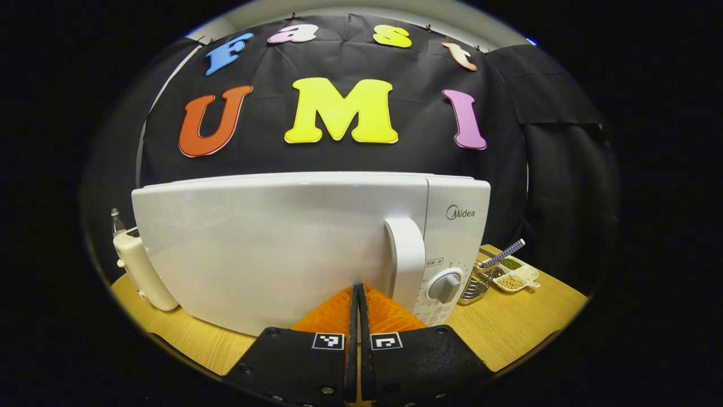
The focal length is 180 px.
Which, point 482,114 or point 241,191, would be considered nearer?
point 241,191

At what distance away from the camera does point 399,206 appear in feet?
0.382

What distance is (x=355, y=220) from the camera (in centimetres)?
11.5

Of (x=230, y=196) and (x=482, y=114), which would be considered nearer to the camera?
(x=230, y=196)

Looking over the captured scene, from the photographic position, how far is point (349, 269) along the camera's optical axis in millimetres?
124

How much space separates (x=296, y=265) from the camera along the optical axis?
11.7 cm

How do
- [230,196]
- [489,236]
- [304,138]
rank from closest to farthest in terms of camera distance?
[230,196] → [304,138] → [489,236]

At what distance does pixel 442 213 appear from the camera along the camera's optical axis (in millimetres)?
121

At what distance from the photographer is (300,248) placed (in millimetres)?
115

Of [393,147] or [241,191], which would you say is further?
[393,147]

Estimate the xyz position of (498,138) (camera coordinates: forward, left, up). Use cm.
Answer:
(53.2, -58.0, 32.0)

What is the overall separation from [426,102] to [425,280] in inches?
24.22

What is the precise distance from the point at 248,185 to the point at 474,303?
36.3cm

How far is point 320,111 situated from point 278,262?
508 mm

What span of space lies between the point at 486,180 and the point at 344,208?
65.1 centimetres

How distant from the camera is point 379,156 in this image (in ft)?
1.636

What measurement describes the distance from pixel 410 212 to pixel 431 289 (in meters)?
0.083

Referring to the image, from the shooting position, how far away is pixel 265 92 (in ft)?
1.363

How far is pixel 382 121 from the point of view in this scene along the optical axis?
489 mm

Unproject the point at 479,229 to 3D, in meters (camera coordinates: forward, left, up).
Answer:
(0.129, -0.103, -0.022)

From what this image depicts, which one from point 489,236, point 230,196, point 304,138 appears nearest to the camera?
point 230,196

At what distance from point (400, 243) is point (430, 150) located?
49.6 centimetres

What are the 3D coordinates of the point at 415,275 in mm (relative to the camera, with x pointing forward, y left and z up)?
(106, -37, -51)
